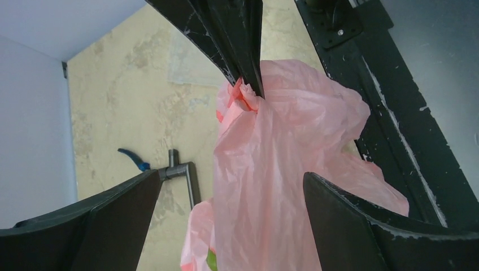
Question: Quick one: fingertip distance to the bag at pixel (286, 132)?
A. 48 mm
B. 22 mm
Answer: A.

